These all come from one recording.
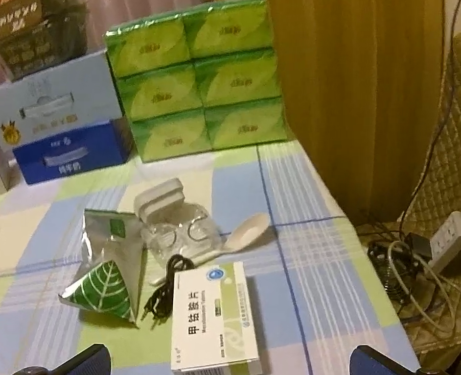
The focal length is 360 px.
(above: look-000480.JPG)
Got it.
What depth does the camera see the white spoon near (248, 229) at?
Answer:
about 43 centimeters
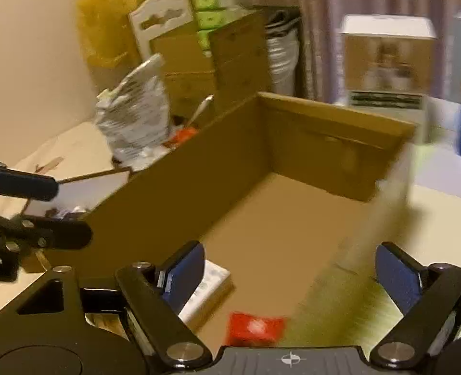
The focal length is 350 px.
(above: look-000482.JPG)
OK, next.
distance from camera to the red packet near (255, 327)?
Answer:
about 31 centimeters
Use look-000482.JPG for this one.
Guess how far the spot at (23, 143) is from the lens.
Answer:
about 140 centimeters
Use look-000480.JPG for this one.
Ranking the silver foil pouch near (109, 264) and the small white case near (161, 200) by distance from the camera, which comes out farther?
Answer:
the small white case
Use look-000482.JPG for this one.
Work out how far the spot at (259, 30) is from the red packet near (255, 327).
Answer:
about 122 centimeters
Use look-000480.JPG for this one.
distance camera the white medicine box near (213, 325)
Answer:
about 30 centimeters
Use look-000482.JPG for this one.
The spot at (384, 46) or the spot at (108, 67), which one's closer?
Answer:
the spot at (384, 46)
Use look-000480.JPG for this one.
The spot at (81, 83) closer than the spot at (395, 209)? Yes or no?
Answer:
yes
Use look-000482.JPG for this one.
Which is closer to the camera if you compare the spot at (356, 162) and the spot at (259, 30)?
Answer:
the spot at (356, 162)
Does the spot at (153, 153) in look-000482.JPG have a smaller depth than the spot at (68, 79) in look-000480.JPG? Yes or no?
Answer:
no
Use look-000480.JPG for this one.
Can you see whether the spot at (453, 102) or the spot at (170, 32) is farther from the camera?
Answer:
the spot at (453, 102)
